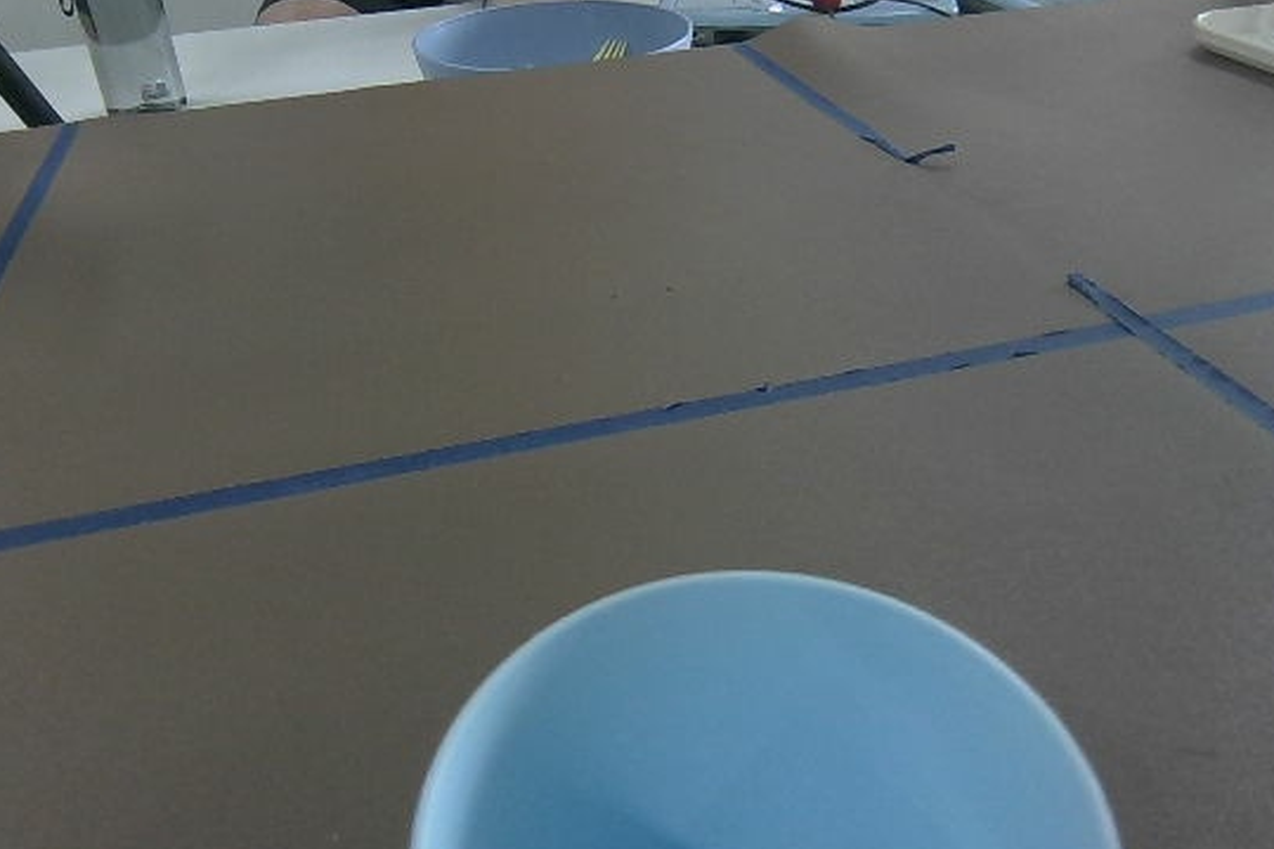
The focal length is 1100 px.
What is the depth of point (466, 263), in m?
0.444
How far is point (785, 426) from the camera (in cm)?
33.5
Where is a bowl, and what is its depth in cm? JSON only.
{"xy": [748, 765], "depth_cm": 16.0}
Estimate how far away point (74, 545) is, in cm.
30.2
